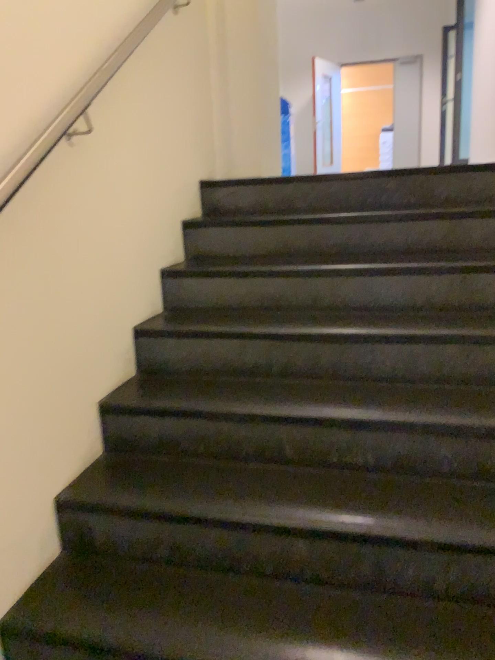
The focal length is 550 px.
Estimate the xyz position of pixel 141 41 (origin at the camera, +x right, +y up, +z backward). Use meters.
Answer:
(-0.37, 0.99, -1.93)

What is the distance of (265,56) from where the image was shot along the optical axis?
263 centimetres

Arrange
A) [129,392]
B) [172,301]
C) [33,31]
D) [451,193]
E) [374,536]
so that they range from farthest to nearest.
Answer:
[451,193] → [172,301] → [129,392] → [33,31] → [374,536]

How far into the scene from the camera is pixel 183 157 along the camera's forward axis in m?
2.42

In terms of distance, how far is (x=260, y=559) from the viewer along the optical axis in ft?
4.38

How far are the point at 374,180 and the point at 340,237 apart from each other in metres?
0.39

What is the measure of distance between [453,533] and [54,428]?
1.04 m

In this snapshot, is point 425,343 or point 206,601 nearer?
point 206,601

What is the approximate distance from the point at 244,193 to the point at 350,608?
1776 mm

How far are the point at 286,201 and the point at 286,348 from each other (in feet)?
2.98

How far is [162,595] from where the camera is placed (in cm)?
133

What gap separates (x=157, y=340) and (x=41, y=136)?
31.2 inches

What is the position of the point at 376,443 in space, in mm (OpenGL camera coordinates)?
(351, -326, -1489)

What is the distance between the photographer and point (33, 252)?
4.54ft

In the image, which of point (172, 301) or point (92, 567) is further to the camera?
point (172, 301)

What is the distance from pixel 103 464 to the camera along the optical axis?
1.66 meters

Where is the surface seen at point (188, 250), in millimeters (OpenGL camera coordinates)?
(-245, 306, -2322)

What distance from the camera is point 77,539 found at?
57.7 inches

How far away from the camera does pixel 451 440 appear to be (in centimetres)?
144

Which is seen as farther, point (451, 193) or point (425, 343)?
point (451, 193)

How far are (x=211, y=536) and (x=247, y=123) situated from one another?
201 centimetres

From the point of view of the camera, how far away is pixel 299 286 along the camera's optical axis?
1.99 m

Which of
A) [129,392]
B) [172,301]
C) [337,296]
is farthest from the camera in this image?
[172,301]
